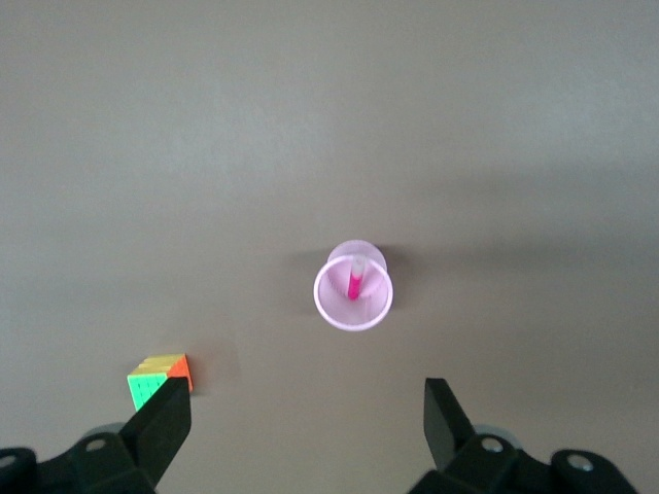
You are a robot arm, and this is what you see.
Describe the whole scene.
A plain grey surface fills the view, with a light pink cup near the middle holding a slim bright pink item. A puzzle cube showing green, yellow and orange faces sits at the lower left, partly hidden by a black gripper finger. A second black finger reaches in from the lower right, and soft shadows fall on the surface.
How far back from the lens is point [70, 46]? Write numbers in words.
fifty-one centimetres
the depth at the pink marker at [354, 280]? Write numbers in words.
forty-seven centimetres
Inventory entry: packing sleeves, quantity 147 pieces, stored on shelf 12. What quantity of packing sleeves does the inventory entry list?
The entry lists 147 pieces.
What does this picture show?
A light pink cup with a bright pink item inside and a colorful puzzle cube sit on a plain grey surface, with black gripper fingers at the bottom edge.
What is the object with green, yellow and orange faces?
A puzzle cube
